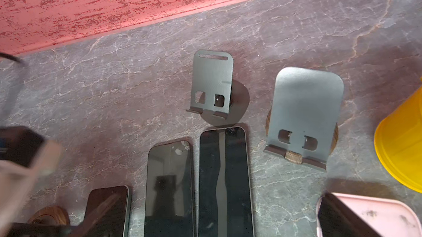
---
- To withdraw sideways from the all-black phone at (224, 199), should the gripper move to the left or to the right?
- left
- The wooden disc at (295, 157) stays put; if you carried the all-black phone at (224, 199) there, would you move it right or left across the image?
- right
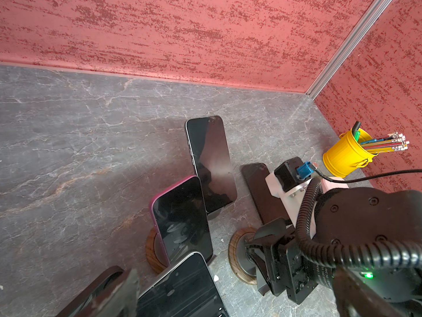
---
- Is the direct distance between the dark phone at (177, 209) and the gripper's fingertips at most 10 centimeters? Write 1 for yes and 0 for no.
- 0
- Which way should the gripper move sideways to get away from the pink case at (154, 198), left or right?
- right
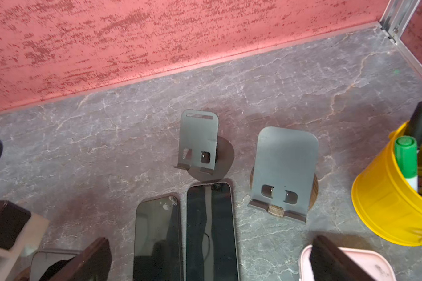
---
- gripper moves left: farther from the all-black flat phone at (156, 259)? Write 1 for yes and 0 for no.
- 0
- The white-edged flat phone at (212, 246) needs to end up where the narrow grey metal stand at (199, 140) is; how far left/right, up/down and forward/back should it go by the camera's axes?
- 2.0 centimeters to the left; 13.4 centimeters up; 1.8 centimeters forward
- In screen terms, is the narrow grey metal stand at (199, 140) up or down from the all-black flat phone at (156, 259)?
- up
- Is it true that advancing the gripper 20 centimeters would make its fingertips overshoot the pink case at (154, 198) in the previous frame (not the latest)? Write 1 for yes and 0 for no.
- 1
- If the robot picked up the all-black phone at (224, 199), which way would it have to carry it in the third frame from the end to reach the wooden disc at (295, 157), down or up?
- up
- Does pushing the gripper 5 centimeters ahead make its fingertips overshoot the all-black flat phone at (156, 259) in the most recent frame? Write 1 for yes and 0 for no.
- 0
